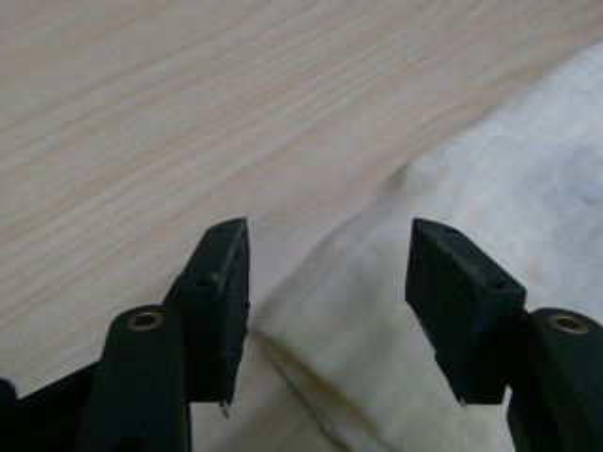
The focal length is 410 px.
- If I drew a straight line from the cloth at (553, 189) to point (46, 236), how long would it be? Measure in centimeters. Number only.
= 18.5
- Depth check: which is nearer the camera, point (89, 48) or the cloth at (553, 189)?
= cloth at (553, 189)
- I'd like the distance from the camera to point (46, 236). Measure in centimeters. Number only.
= 14.2
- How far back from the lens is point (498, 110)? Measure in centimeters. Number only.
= 17.3
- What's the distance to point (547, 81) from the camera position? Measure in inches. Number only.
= 7.2
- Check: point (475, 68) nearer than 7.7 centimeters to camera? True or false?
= False.
